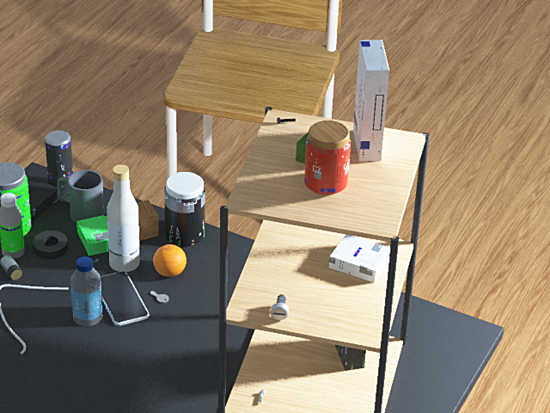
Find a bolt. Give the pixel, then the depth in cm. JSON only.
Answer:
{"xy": [279, 308], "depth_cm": 256.5}

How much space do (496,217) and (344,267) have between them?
209.4 cm

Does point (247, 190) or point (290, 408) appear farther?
point (290, 408)

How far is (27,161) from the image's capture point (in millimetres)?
4848

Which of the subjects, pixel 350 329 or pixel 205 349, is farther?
pixel 205 349

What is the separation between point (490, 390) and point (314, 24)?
1.20m

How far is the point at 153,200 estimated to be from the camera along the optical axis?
15.455ft

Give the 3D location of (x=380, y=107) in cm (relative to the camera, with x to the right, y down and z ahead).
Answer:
(17.0, -16.0, 248.4)

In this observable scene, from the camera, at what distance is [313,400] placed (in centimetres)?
276.7

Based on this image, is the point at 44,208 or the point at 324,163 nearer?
the point at 324,163

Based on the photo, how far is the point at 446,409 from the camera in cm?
277.4

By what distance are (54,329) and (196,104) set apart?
1.51 meters

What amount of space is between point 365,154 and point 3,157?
2533 mm

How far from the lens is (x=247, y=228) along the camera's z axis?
4.62m

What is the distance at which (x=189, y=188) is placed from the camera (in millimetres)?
3044

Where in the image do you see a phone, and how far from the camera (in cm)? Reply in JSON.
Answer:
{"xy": [122, 298], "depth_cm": 297.1}

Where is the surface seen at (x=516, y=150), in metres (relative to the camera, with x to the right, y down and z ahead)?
(0.783, -0.182, 4.978)

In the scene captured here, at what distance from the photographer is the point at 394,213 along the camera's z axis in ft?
8.00

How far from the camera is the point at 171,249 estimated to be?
9.884 ft
